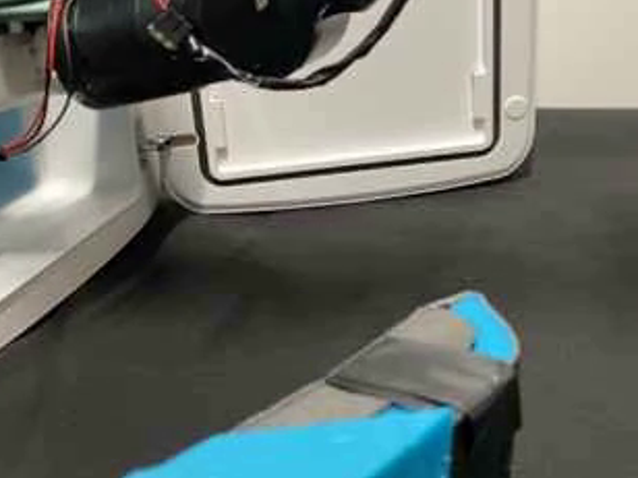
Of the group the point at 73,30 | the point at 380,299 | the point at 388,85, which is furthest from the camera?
the point at 388,85

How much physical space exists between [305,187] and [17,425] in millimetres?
278

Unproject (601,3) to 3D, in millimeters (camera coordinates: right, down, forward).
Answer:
(232, -194, 759)

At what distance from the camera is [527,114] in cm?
65.5

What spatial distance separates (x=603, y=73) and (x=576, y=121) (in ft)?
0.15

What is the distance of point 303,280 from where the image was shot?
0.54 m

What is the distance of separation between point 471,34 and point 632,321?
9.90 inches

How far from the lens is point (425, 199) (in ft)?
2.12

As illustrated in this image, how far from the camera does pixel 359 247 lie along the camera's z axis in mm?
579

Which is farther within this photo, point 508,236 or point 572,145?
point 572,145

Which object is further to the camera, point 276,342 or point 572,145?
point 572,145

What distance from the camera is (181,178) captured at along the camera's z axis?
641mm

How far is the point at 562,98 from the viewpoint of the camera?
2.620 ft

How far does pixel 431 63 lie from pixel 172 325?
0.27 metres

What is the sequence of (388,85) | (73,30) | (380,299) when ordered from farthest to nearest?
(388,85) > (380,299) > (73,30)

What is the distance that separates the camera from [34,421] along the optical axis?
0.43 metres

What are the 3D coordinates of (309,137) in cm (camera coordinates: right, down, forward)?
(-0.6, -7.1, 64.7)

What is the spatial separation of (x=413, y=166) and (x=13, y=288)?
11.20 inches

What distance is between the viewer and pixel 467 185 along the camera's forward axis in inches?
26.11

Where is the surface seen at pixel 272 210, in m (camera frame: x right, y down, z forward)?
(-0.033, -0.020, 0.649)

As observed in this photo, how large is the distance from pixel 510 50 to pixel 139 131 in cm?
26.1

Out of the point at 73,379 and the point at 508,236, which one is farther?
the point at 508,236

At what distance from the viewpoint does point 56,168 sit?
0.64 metres
